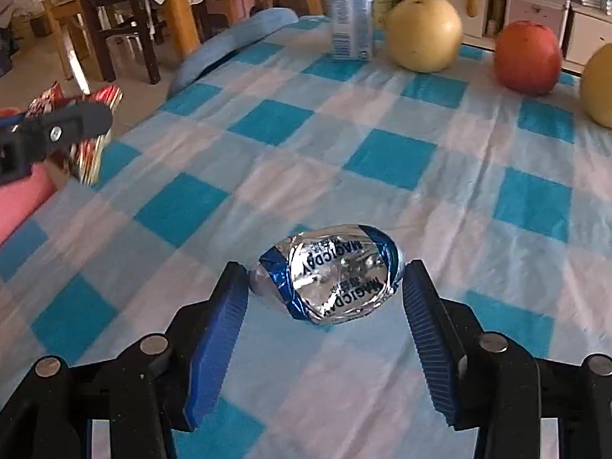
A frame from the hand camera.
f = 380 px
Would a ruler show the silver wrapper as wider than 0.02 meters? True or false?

true

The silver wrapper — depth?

about 0.109 meters

